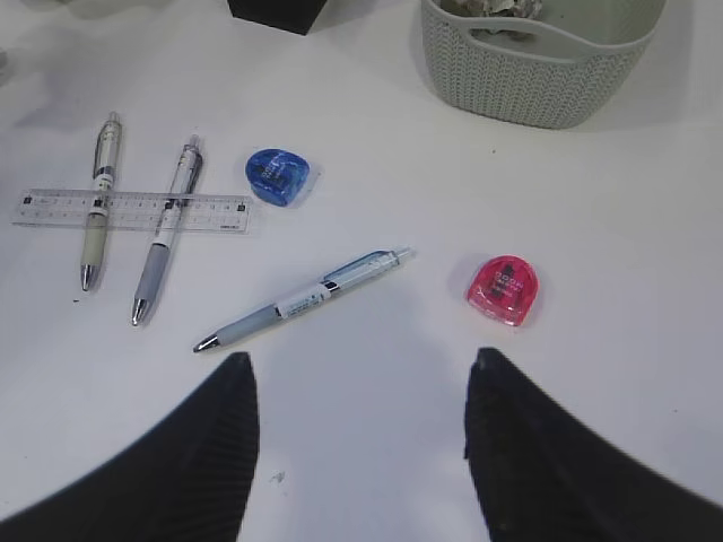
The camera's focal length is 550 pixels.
To line the hand up with the basket at (546,79), how far left or right, and how far up or down? (Unit: cm) 12.5 centimeters right; 2.5 centimeters up.
From the wrist camera view, is the pen at (375,264) on the gripper's left side? (Y/N) N.
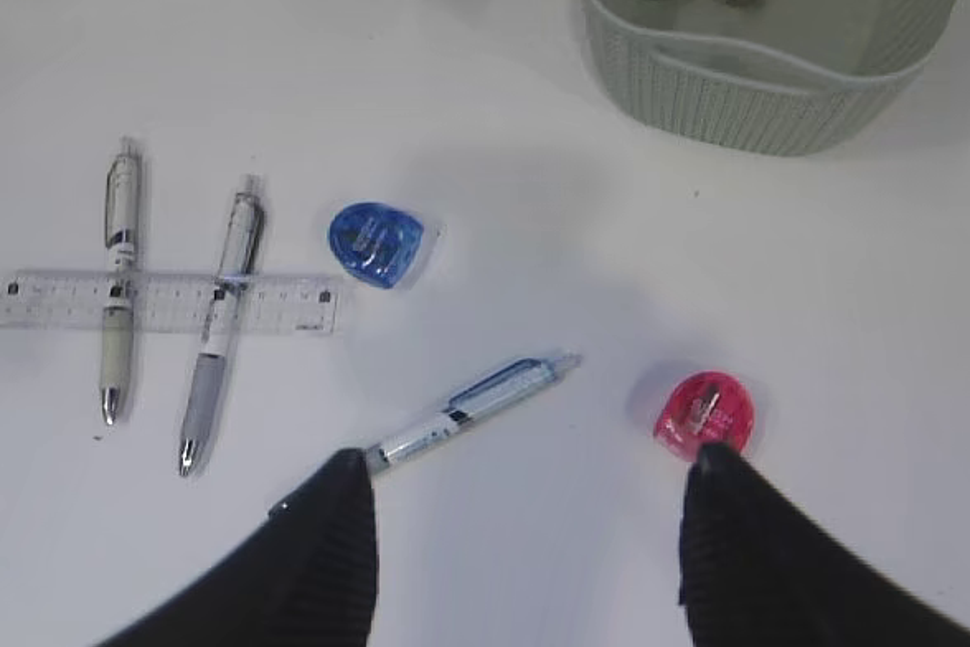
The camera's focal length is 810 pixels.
To line the hand up with the basket at (782,75), how far left or right, and how far up or down? (Unit: cm) 10.6 centimeters right; 2.2 centimeters up.
From the wrist camera view, is the ruler at (38,297) on the gripper's left side? (Y/N) Y.
